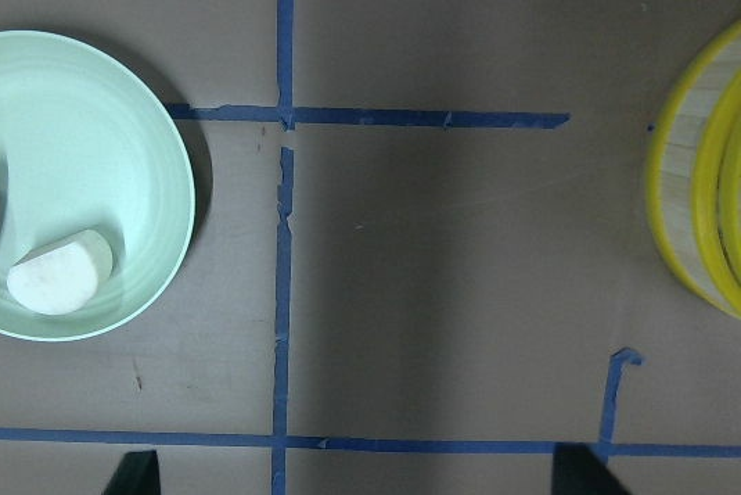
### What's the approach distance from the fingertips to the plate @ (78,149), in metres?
approx. 0.271 m

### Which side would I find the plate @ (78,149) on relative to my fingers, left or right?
left

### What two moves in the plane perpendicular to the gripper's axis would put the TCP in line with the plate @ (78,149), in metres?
0.161 m left; 0.084 m up

